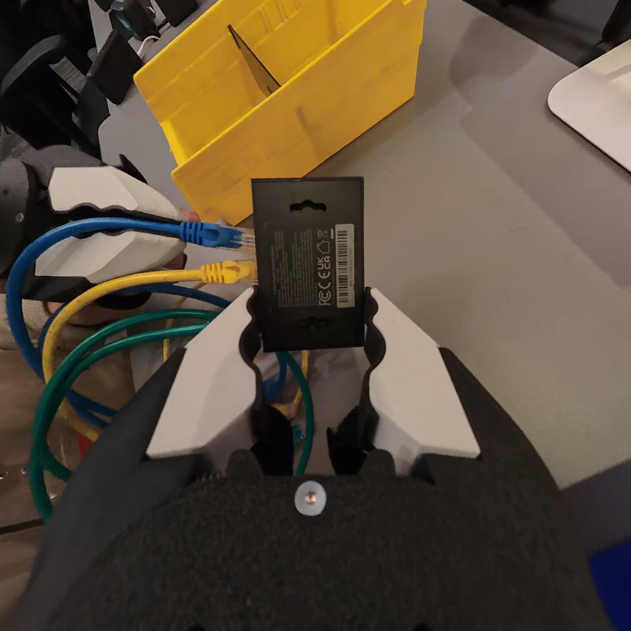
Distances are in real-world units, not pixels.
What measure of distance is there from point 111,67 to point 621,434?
93.9 centimetres

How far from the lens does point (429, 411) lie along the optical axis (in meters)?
0.070

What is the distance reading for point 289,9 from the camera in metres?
0.340

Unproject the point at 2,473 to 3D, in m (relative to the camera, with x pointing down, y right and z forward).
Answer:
(0.155, -0.308, 0.260)

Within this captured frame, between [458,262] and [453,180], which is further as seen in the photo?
[453,180]

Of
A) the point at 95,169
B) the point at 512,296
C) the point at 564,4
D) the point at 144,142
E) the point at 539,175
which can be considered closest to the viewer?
the point at 95,169

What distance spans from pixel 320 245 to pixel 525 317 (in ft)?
0.622

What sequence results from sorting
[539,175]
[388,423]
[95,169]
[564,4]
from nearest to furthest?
[388,423], [95,169], [539,175], [564,4]

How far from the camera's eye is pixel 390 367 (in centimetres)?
8.4

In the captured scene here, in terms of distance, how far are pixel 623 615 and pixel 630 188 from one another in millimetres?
286

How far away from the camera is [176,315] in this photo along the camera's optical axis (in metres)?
0.155

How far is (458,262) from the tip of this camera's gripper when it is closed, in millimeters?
161

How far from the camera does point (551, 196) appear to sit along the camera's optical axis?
0.231m

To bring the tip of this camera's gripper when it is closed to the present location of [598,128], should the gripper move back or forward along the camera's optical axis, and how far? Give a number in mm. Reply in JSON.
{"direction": "forward", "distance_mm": 77}

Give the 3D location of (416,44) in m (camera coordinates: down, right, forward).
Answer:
(-0.263, 0.098, 0.257)

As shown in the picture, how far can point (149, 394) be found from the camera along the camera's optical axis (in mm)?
75

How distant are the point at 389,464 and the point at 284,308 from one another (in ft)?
0.287

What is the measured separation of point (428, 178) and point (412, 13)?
0.134m

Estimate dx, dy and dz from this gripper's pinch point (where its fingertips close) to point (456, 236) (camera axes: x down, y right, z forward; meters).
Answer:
(-0.059, 0.133, 0.096)

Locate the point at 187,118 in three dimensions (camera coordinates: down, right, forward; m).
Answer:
(-0.284, -0.185, 0.382)

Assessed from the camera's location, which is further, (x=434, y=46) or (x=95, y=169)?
(x=434, y=46)

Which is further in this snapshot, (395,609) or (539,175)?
(539,175)

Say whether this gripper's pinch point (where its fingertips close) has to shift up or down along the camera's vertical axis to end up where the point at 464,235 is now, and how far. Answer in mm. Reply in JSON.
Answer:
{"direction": "up", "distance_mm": 59}

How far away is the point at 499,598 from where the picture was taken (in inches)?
1.52

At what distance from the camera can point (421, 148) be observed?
28.7 centimetres

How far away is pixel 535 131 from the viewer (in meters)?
0.252

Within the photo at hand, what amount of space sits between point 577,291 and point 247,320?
0.252m
